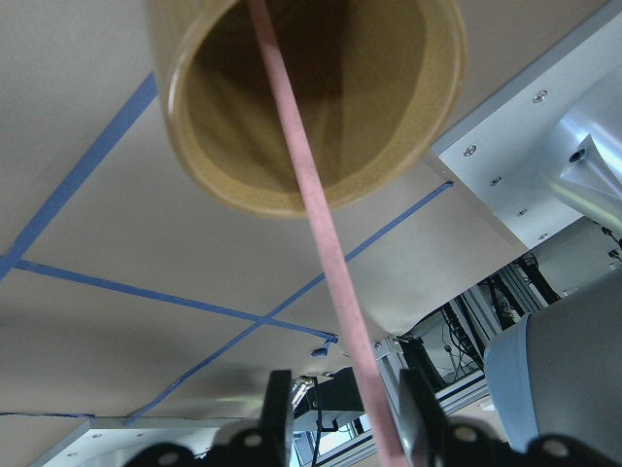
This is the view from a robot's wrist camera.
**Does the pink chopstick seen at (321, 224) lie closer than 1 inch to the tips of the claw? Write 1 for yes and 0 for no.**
0

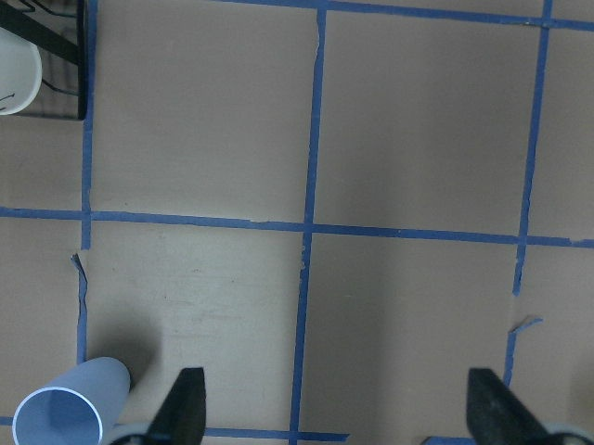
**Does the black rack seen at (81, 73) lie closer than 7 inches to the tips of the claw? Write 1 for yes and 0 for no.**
0

